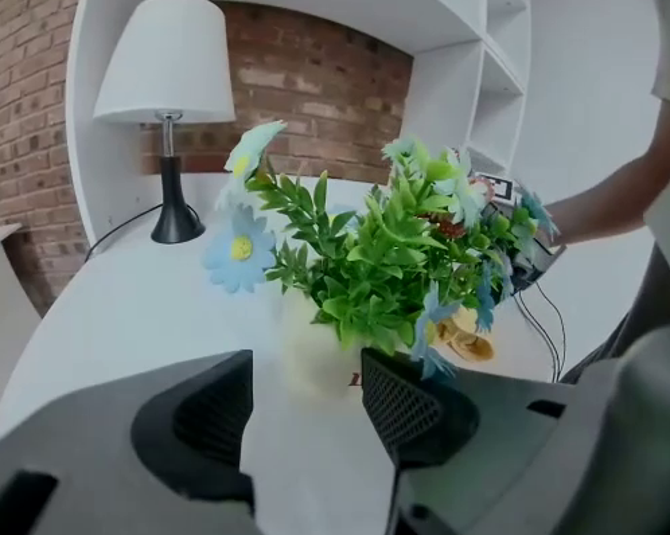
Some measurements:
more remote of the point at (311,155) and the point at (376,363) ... The point at (311,155).
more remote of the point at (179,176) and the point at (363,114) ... The point at (363,114).
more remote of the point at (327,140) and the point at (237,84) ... The point at (327,140).
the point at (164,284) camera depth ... 0.204 m.
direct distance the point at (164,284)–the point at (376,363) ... 0.258 m.
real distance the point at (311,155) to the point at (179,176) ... 0.395 m.
